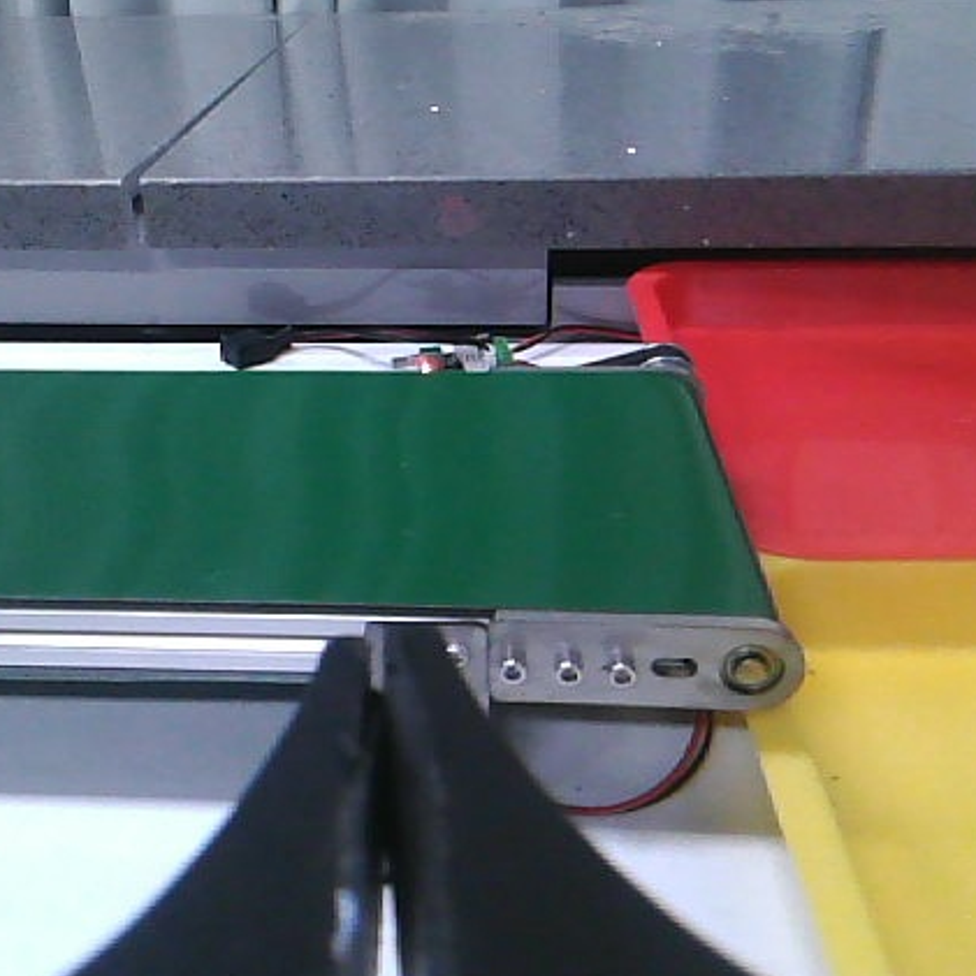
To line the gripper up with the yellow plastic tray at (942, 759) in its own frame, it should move 16.6 cm to the right and 14.7 cm down.
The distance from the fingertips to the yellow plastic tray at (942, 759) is 29.1 cm.
